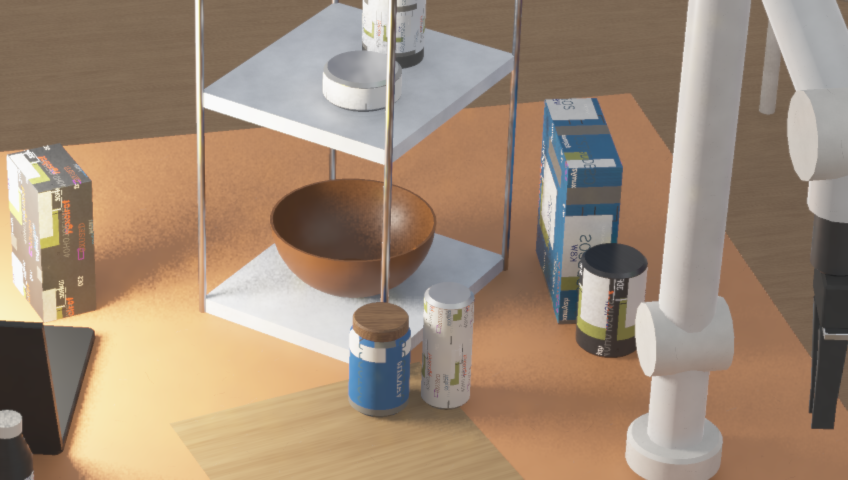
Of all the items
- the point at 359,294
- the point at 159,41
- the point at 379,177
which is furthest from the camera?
the point at 159,41

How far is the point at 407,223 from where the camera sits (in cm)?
320.9

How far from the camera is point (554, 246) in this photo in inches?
124.01

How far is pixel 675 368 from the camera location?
2.815 m

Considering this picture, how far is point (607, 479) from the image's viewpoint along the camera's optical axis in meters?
2.888

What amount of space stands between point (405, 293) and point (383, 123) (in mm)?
277

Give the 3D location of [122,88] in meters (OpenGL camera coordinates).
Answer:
(-0.536, 0.269, -4.934)

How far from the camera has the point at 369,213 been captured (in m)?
3.232

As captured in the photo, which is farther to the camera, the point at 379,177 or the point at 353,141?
the point at 379,177

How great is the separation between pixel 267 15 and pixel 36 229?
2.187 metres

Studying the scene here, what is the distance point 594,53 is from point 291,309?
6.840 feet

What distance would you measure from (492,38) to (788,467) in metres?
2.332

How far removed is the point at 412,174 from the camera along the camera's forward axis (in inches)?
135.23

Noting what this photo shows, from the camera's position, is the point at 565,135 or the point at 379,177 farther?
the point at 379,177

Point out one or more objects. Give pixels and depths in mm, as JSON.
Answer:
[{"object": "bowl", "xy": [349, 235], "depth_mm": 3230}]

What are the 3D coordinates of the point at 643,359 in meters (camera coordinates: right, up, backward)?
(0.225, -0.123, -2.847)

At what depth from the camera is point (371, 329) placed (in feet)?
9.567

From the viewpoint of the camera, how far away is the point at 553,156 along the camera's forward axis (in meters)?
3.135
